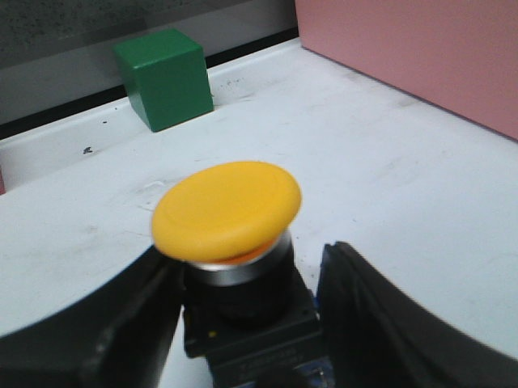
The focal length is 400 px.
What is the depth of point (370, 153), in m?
0.239
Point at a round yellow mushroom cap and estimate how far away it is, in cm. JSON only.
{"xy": [231, 208], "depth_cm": 10.1}
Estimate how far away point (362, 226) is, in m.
0.195
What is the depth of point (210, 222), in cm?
9.7
